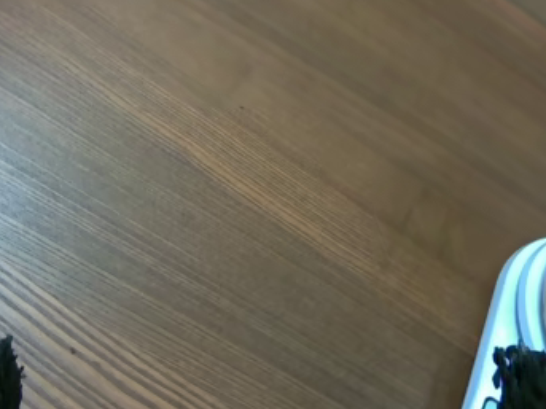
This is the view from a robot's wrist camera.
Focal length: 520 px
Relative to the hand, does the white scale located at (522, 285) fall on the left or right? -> Right
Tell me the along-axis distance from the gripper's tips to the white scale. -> Around 22.2 cm
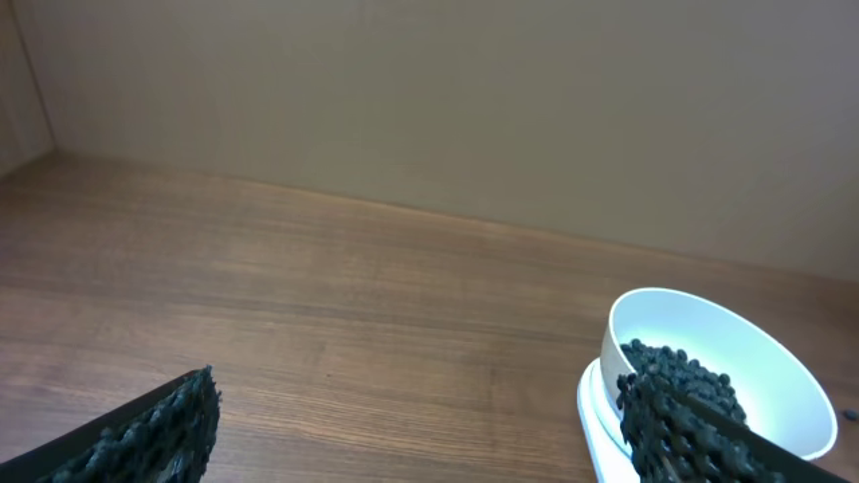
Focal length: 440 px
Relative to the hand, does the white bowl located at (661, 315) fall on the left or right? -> Right
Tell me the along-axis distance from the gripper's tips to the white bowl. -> Around 27.4 cm
